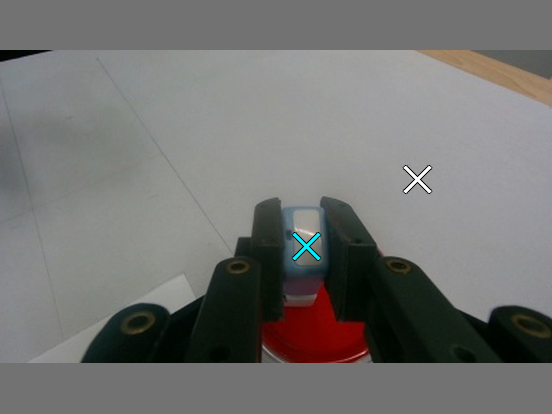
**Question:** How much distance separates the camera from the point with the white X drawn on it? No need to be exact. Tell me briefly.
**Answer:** 8 in, roughly.

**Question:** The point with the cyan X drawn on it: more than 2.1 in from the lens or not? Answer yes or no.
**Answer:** Yes

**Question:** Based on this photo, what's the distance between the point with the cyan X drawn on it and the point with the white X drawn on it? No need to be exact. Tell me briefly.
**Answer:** 6 in

